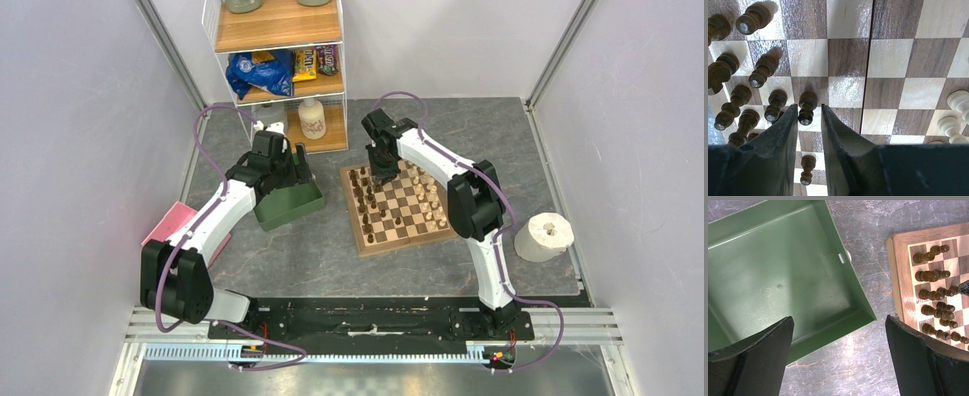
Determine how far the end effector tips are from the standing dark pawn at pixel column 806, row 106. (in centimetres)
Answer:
roughly 0.8 cm
